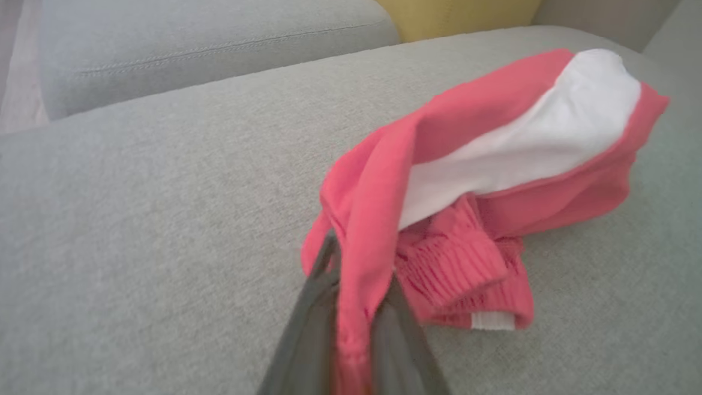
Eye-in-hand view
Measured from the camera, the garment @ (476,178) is 103mm away.
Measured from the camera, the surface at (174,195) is 168mm away.
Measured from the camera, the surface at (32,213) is 155mm away.
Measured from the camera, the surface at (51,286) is 128mm away.
